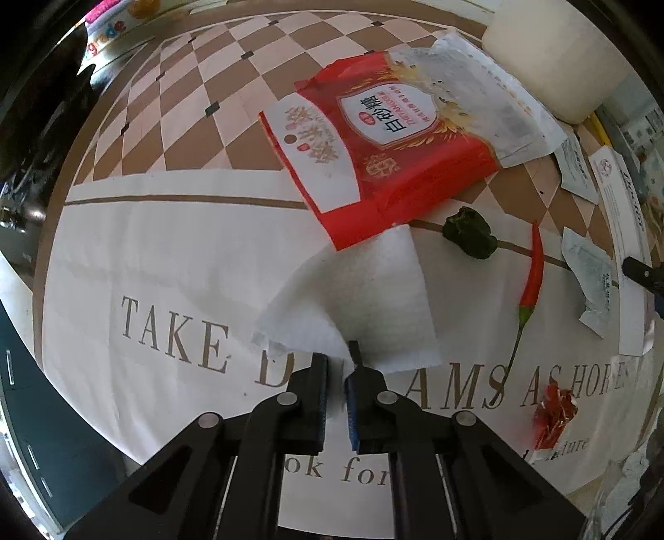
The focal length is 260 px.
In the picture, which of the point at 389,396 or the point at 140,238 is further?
the point at 140,238

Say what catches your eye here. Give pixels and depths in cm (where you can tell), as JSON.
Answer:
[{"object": "red chili", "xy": [533, 274]}, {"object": "red sugar bag", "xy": [386, 137], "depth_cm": 16.1}, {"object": "white paper napkin", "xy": [365, 291]}, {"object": "crumpled red wrapper", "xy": [554, 416]}, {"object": "lettered tablecloth", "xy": [166, 258], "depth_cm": 16.7}]

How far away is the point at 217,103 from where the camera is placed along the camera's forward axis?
18.6 centimetres

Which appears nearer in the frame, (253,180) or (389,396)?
(389,396)

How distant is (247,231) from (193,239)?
46 mm

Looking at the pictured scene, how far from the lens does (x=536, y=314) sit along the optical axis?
148 mm

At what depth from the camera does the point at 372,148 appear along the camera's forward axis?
0.158m

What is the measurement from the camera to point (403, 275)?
143mm

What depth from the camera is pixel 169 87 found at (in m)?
0.198

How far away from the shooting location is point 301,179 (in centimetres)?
15.1

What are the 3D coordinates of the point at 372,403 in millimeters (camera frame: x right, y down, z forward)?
(12, 42, 76)

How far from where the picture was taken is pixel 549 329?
14.4 centimetres

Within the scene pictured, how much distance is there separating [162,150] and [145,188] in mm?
42

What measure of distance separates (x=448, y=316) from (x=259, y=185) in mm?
155

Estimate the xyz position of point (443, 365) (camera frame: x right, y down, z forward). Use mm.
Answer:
(68, 56, 144)

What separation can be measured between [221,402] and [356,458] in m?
0.098

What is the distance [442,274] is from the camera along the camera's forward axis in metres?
0.153
